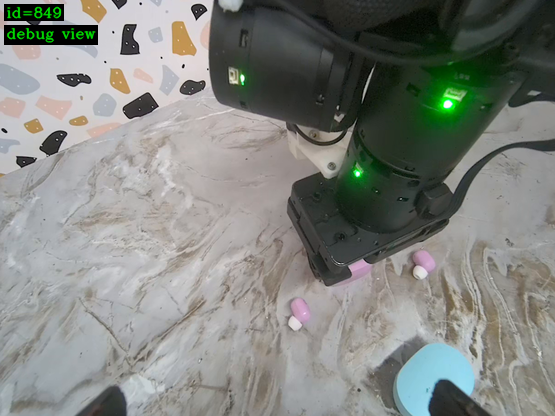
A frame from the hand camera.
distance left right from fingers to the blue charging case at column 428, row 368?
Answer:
The off-center distance of the blue charging case at column 428, row 368 from the gripper centerline is 11.2 cm right.
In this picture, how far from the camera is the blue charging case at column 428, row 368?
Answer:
Looking through the camera, the blue charging case at column 428, row 368 is about 22.3 cm away.
